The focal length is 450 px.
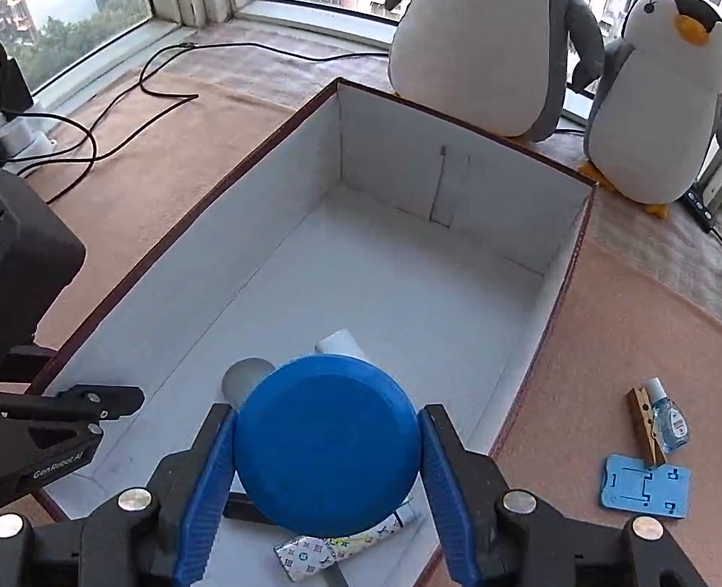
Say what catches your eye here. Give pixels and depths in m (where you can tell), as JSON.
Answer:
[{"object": "box", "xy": [564, 260]}, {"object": "round blue disc", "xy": [328, 445], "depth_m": 0.104}]

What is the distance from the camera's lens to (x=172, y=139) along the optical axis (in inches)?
15.98

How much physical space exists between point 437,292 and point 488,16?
0.239m

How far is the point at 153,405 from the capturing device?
0.263 meters

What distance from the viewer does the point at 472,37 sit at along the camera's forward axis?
33.5cm

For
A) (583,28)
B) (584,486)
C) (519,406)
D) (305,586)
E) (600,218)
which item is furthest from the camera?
(600,218)

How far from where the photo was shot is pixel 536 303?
0.977ft

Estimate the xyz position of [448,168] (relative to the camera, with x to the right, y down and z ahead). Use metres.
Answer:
(0.062, -0.087, 0.303)

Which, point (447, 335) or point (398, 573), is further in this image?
point (447, 335)

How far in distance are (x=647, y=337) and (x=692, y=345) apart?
0.175 ft

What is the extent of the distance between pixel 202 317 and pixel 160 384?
0.053 meters

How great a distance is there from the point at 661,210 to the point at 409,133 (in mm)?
283

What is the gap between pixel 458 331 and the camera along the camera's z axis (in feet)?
0.990

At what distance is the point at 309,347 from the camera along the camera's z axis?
0.291 meters

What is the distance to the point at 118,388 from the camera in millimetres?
217

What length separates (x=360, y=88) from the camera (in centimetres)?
28.4

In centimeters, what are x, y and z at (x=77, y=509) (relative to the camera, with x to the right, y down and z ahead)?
(-12.7, 9.9, 15.6)

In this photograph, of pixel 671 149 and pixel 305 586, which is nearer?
pixel 305 586
